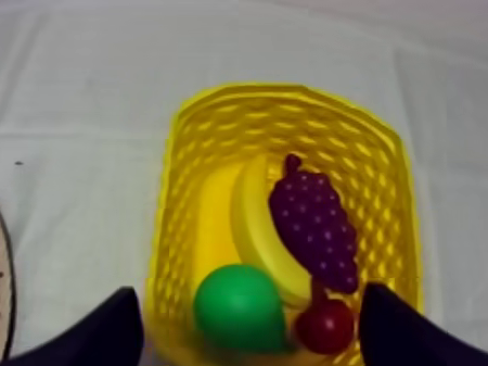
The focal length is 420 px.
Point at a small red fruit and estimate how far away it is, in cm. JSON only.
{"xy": [325, 327], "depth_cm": 31.6}
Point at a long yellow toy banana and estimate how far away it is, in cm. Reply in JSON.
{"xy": [255, 234], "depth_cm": 33.6}
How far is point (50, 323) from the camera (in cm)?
30.9
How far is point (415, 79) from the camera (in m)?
0.49
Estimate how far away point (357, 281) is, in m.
0.34
